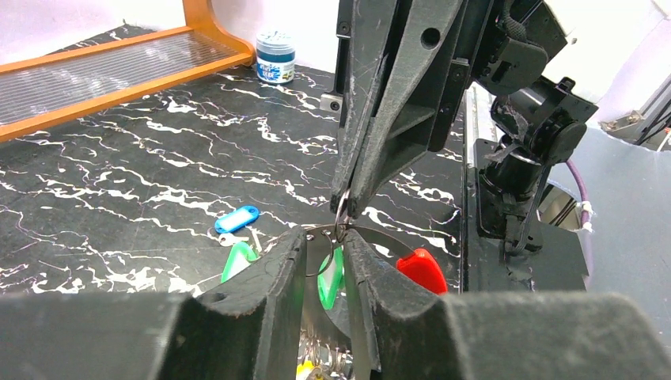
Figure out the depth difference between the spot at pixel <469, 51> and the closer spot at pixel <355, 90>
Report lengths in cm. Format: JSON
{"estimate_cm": 3.0}

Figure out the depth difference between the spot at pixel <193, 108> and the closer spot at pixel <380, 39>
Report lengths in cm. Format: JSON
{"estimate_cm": 35.8}

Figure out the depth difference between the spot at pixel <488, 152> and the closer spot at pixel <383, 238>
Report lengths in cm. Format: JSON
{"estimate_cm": 15.2}

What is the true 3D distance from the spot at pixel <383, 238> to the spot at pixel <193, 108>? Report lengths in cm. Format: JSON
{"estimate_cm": 34.7}

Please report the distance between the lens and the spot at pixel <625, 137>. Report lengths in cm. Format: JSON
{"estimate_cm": 60.0}

